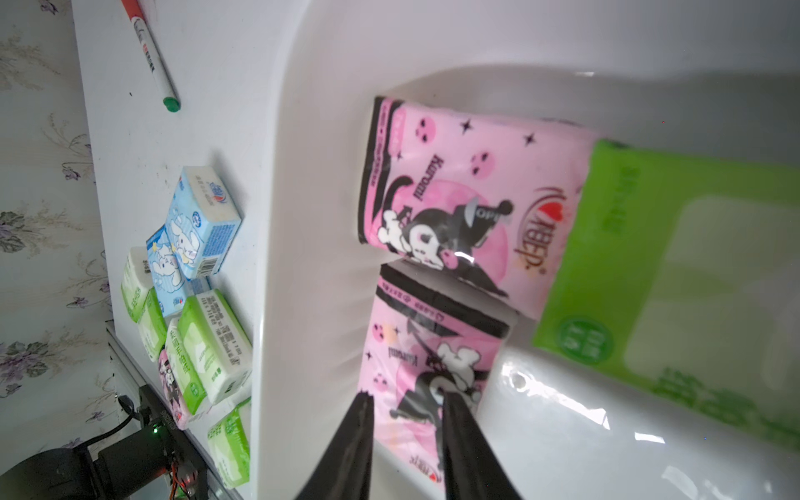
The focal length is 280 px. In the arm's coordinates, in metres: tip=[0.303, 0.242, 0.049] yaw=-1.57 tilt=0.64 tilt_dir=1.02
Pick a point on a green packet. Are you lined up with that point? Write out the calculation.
Green packet: pixel (673, 301)
Where the gripper would land if lowered vertically: (413, 395)
Error right in the picture ≈ 0.064 m
Error up in the picture ≈ 0.045 m
Picture right, in the arm's axes = (cos(yaw), sin(yaw)) = (cos(-1.57), sin(-1.57)) = (0.001, -1.000)
Picture up, in the arm's axes = (-sin(yaw), cos(yaw)) = (1.000, 0.001)
Move = error right × picture right + error up × picture up = 0.064 × (0.001, -1.000) + 0.045 × (1.000, 0.001) = (0.045, -0.064) m
Target = tip + move = (0.303, 0.242) + (0.045, -0.064) = (0.348, 0.178) m
Distance to move = √(0.045² + (-0.064)²) = 0.078 m
Lined up (within 0.02 m)? 0.078 ≥ 0.02, so no
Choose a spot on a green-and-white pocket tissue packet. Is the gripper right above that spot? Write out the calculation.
Green-and-white pocket tissue packet: pixel (209, 328)
Where the gripper would land if lowered vertically: (413, 395)
Error right in the picture ≈ -0.200 m
Error up in the picture ≈ -0.031 m (as if seen from straight overhead; perspective puts the point's pixel above the landing spot)
Picture right, in the arm's axes = (cos(yaw), sin(yaw)) = (cos(-1.57), sin(-1.57)) = (0.001, -1.000)
Picture up, in the arm's axes = (-sin(yaw), cos(yaw)) = (1.000, 0.001)
Move = error right × picture right + error up × picture up = -0.200 × (0.001, -1.000) + (-0.031) × (1.000, 0.001) = (-0.031, 0.200) m
Target = tip + move = (0.303, 0.242) + (-0.031, 0.200) = (0.272, 0.442) m
Distance to move = √((-0.031)² + 0.200²) = 0.202 m
Lined up (within 0.02 m)? 0.202 ≥ 0.02, so no
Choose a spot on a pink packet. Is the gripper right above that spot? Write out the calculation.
Pink packet: pixel (471, 184)
Where the gripper would land if lowered vertically: (413, 395)
Error right in the picture ≈ 0.018 m
Error up in the picture ≈ 0.069 m
Picture right, in the arm's axes = (cos(yaw), sin(yaw)) = (cos(-1.57), sin(-1.57)) = (0.001, -1.000)
Picture up, in the arm's axes = (-sin(yaw), cos(yaw)) = (1.000, 0.001)
Move = error right × picture right + error up × picture up = 0.018 × (0.001, -1.000) + 0.069 × (1.000, 0.001) = (0.069, -0.018) m
Target = tip + move = (0.303, 0.242) + (0.069, -0.018) = (0.372, 0.224) m
Distance to move = √(0.069² + (-0.018)²) = 0.071 m
Lined up (within 0.02 m)? 0.071 ≥ 0.02, so no
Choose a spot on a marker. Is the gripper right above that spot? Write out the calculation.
Marker: pixel (137, 19)
Where the gripper would land if lowered vertically: (413, 395)
Error right in the picture ≈ -0.307 m
Error up in the picture ≈ 0.217 m
Picture right, in the arm's axes = (cos(yaw), sin(yaw)) = (cos(-1.57), sin(-1.57)) = (0.001, -1.000)
Picture up, in the arm's axes = (-sin(yaw), cos(yaw)) = (1.000, 0.001)
Move = error right × picture right + error up × picture up = -0.307 × (0.001, -1.000) + 0.217 × (1.000, 0.001) = (0.217, 0.307) m
Target = tip + move = (0.303, 0.242) + (0.217, 0.307) = (0.520, 0.549) m
Distance to move = √(0.217² + 0.307²) = 0.376 m
Lined up (within 0.02 m)? 0.376 ≥ 0.02, so no
